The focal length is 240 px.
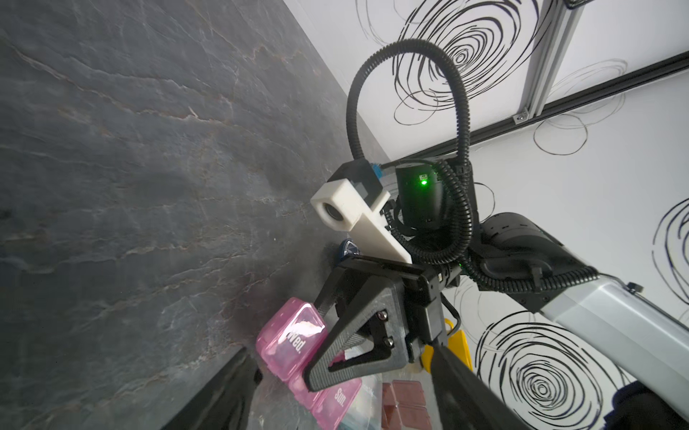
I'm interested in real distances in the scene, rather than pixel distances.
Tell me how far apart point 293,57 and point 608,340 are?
0.46 m

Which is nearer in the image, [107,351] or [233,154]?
[107,351]

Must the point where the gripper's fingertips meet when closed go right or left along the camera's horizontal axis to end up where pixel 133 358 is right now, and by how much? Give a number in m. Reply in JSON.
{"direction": "left", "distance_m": 0.096}

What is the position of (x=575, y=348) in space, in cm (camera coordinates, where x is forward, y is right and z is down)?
(58.5, 57.0, 29.9)

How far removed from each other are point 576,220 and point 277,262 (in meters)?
0.80

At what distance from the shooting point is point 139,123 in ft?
0.45

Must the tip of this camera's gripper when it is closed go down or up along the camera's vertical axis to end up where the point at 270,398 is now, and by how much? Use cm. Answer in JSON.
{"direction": "down", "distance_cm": 6.9}

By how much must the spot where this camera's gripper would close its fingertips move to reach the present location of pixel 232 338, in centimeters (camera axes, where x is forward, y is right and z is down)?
(6.1, -7.1, 2.3)

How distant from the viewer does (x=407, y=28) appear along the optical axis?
45.6 cm

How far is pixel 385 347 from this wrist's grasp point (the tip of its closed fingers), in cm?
9.8

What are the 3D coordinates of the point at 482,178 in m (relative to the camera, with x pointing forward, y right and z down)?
(0.760, 0.445, -0.117)

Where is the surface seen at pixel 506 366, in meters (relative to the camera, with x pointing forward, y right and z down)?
(0.639, 0.440, 0.370)

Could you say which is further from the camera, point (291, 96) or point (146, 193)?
point (291, 96)

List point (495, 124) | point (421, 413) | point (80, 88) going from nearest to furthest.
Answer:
point (80, 88) < point (421, 413) < point (495, 124)

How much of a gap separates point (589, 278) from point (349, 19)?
47.6cm

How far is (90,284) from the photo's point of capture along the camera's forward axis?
0.340ft

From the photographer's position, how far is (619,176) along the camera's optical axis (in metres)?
0.61

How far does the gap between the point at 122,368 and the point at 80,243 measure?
55mm

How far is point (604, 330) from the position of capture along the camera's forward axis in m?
0.22

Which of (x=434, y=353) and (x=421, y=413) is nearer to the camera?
(x=434, y=353)

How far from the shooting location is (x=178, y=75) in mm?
167

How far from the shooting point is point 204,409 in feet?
0.20

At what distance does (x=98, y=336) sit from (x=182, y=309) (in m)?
0.04

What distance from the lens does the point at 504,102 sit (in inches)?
26.38

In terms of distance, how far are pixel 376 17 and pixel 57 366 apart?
540mm

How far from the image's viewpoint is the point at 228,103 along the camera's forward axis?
0.20m

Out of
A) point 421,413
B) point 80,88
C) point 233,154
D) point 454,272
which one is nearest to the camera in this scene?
point 80,88
